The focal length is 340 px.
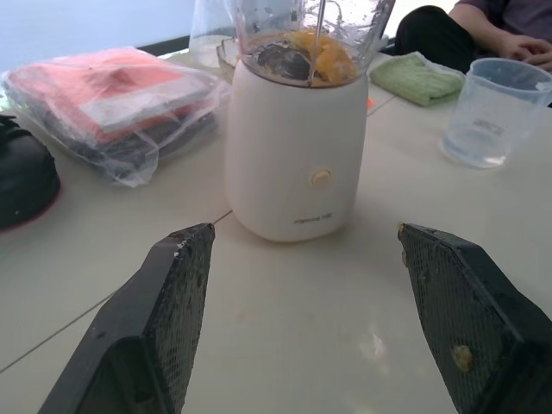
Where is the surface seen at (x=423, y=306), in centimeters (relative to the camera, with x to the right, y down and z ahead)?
(3.9, 2.6, 8.9)

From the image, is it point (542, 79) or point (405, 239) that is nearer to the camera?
point (405, 239)

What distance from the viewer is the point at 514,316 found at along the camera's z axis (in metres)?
0.06

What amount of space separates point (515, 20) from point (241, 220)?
101.8 cm

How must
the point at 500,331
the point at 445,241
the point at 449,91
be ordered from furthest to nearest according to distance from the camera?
the point at 449,91 > the point at 445,241 > the point at 500,331

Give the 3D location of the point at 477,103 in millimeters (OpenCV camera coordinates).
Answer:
(245, -126, 404)

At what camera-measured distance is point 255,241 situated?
32.9cm

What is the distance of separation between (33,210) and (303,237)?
268 mm

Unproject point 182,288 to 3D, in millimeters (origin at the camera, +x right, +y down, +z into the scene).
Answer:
(-19, 17, 72)

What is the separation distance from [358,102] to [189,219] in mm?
200

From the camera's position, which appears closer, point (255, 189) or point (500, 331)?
point (500, 331)

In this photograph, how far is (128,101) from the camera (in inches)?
15.21

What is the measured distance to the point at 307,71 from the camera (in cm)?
24.1

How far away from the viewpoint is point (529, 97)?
371 mm

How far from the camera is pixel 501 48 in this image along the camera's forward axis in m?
0.82

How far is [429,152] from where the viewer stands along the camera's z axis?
0.46 meters

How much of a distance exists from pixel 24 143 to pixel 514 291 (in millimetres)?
421

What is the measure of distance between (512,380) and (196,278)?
0.07 meters

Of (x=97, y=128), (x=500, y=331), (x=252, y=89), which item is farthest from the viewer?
(x=97, y=128)

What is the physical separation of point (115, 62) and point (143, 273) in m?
0.49

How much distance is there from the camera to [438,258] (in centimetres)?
7.9

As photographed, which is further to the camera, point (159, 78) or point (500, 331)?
point (159, 78)

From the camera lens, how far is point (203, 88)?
1.402ft
